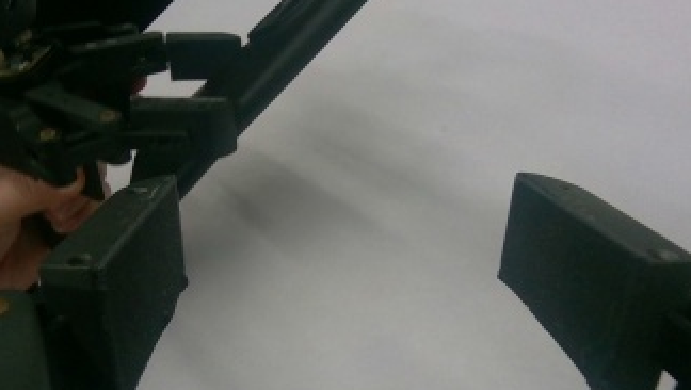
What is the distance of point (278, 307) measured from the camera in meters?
0.251

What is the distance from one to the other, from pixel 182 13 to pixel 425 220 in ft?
1.299

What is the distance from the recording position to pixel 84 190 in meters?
0.212

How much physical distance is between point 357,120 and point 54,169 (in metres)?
0.187

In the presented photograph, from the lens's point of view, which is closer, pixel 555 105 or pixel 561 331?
pixel 561 331

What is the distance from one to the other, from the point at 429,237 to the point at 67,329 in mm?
193

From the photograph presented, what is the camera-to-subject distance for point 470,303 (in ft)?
0.700

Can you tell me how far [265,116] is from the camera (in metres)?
0.347

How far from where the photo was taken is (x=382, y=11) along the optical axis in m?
0.361

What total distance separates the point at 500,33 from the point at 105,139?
0.241 meters

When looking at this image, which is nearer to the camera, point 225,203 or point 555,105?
point 555,105

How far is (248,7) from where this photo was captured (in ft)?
1.463

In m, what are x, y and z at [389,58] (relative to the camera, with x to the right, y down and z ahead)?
(0.030, -0.094, 0.328)

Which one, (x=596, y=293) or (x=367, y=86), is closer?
(x=596, y=293)

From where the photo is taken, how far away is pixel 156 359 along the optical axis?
0.865 feet

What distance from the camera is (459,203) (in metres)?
0.244

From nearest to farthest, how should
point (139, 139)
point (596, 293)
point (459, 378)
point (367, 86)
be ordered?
point (596, 293)
point (139, 139)
point (459, 378)
point (367, 86)

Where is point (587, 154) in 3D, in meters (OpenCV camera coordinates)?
(0.116, -0.019, 0.232)

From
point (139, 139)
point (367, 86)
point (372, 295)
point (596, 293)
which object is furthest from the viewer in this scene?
point (367, 86)

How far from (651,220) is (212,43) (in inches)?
8.85

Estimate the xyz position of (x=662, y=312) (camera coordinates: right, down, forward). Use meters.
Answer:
(0.049, 0.018, 0.075)

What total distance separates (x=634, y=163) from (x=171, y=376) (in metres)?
0.260

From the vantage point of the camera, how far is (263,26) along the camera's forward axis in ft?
0.676
